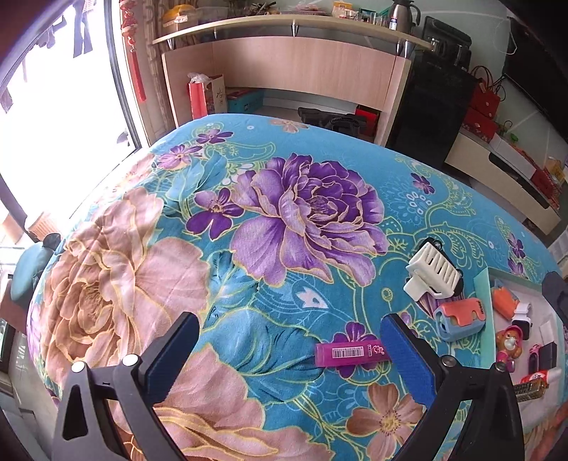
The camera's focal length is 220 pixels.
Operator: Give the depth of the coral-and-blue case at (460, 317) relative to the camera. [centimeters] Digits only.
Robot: 16.5
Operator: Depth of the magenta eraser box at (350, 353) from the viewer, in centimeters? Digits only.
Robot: 15.4
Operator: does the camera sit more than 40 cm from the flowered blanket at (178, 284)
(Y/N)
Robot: N
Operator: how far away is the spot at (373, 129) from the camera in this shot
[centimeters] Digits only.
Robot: 113.4
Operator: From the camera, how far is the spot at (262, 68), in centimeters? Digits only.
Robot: 105.0
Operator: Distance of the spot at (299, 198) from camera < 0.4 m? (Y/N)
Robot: Y
